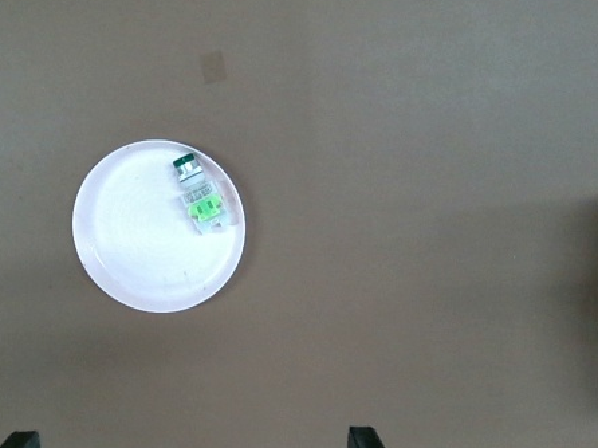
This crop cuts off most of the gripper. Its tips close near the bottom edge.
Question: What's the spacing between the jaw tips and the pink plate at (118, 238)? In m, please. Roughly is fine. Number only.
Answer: 0.43

